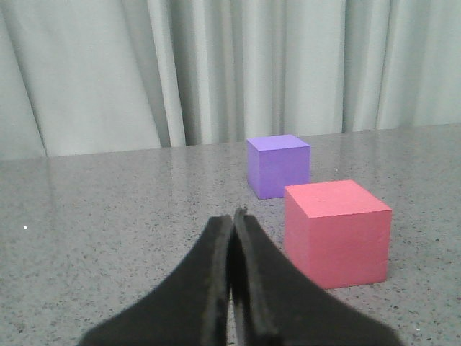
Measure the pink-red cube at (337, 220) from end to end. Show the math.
Physical size ≈ 8.3 cm
Endpoints: (337, 181), (337, 287)
Apparent size = 287 - 181 = 106 px
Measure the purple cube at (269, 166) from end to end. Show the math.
Physical size ≈ 7.6 cm
Endpoints: (247, 167), (309, 165)
Apparent size = sqrt((309 - 247)^2 + (167 - 165)^2) = 62 px
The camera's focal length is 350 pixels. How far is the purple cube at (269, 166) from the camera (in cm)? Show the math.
Distance from the camera = focal length * physical size / apparent size = 350 * 7.6 / 62 = 42.9 cm
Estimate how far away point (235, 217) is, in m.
0.120
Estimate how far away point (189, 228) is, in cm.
35.0
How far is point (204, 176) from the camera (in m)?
0.490
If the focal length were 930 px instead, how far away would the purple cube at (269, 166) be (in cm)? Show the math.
Distance from the camera = focal length * physical size / apparent size = 930 * 7.6 / 62 = 114.0 cm
